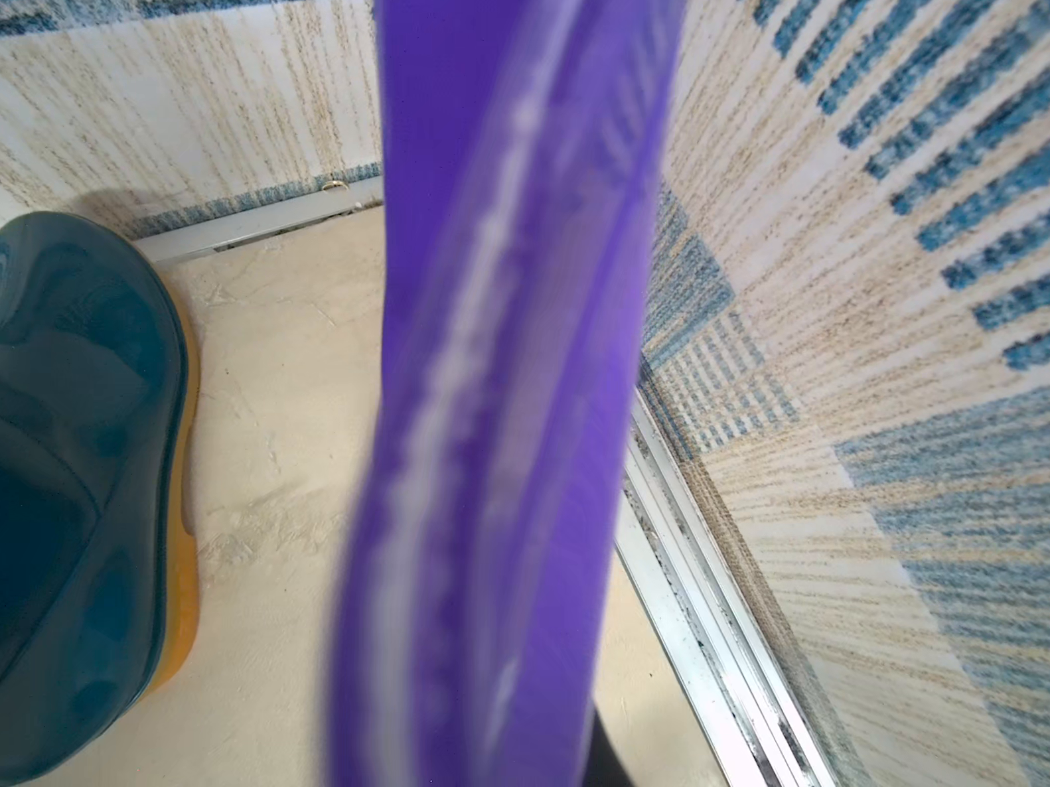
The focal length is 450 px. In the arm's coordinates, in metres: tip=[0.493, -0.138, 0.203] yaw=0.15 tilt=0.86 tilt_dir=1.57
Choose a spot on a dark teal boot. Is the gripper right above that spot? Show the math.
Dark teal boot: pixel (50, 578)
Spot straight below the gripper: (479, 602)
Offset right in the image ~ -0.163 m
Offset up in the image ~ 0.011 m
Image right, in the arm's axes = (cos(yaw), sin(yaw)) = (cos(0.15), sin(0.15)) = (0.989, 0.149)
Image up, in the arm's axes = (-sin(yaw), cos(yaw)) = (-0.149, 0.989)
Move = offset right * image right + offset up * image up = -0.163 * (0.989, 0.149) + 0.011 * (-0.149, 0.989) = (-0.163, -0.013) m
New position = tip + move = (0.493, -0.138) + (-0.163, -0.013) = (0.330, -0.151) m
Length of the move = sqrt((-0.163)**2 + (-0.013)**2) = 0.164 m
Lined up (within 0.02 m)? 0.164 >= 0.02, so no
